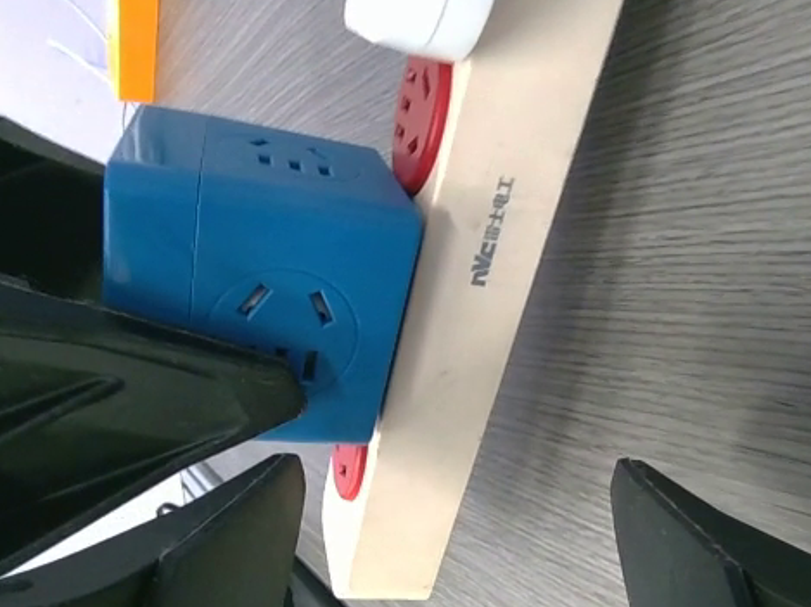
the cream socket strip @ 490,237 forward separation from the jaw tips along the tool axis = 3.7 centimeters
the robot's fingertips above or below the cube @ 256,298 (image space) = below
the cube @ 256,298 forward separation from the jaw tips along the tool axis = 1.8 centimeters
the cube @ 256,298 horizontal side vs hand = left
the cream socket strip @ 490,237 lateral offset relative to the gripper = 0.8 centimeters to the right
